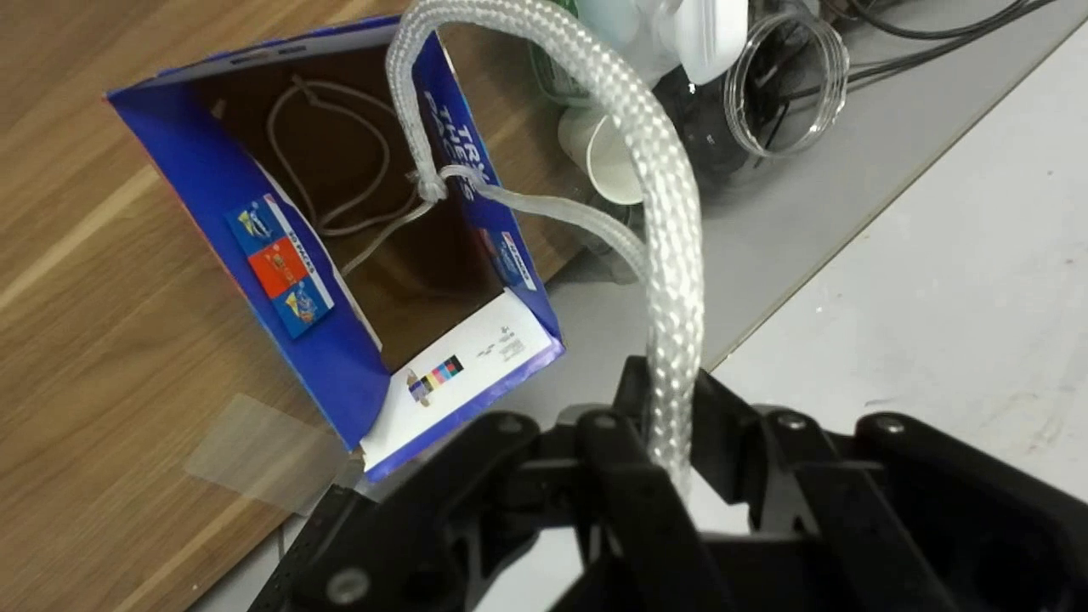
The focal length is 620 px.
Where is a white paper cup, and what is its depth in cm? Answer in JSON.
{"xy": [591, 141], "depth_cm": 53.3}
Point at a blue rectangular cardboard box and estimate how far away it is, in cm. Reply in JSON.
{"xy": [391, 406], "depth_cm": 44.3}
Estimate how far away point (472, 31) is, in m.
0.559
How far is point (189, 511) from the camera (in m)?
0.614
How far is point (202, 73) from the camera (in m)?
0.348
